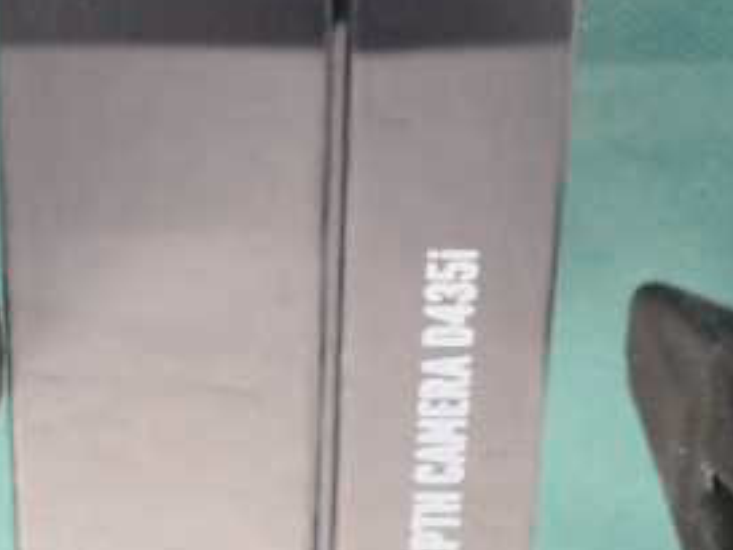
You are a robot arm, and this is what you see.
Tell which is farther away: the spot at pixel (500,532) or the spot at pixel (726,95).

the spot at pixel (726,95)

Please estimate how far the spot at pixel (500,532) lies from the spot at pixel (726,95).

roughly 10.7 cm

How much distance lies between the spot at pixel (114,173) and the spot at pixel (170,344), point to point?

roughly 1.8 cm

